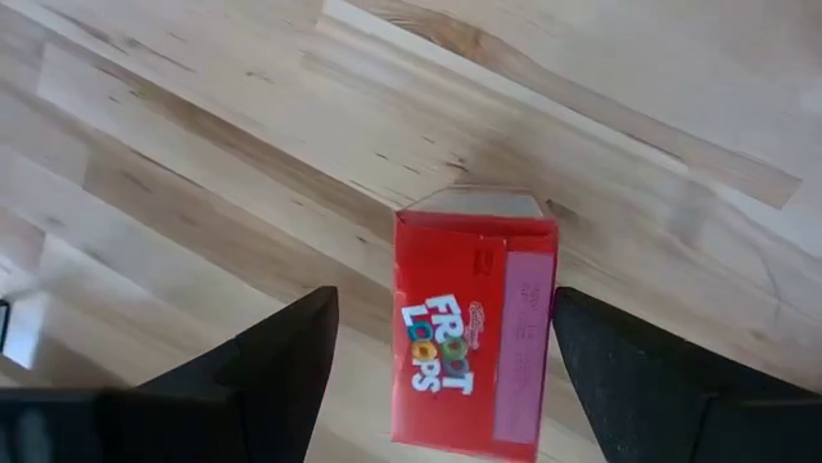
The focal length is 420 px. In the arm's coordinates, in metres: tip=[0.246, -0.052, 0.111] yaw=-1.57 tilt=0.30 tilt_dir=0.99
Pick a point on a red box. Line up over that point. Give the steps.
Red box: pixel (475, 268)
Spot straight below the gripper: (452, 307)
Gap right in the picture ≈ 0.006 m
Gap up in the picture ≈ 0.011 m
Picture right, in the arm's axes = (cos(yaw), sin(yaw)) = (cos(-1.57), sin(-1.57)) = (0.001, -1.000)
Picture up, in the arm's axes = (-sin(yaw), cos(yaw)) = (1.000, 0.001)
Move = gap right * picture right + gap up * picture up = 0.006 * (0.001, -1.000) + 0.011 * (1.000, 0.001) = (0.011, -0.006) m
Target = tip + move = (0.246, -0.052) + (0.011, -0.006) = (0.257, -0.058) m
Length of the move = sqrt(0.011^2 + (-0.006)^2) = 0.013 m
Lined up before the move (within 0.02 m)? 0.013 < 0.02, so yes
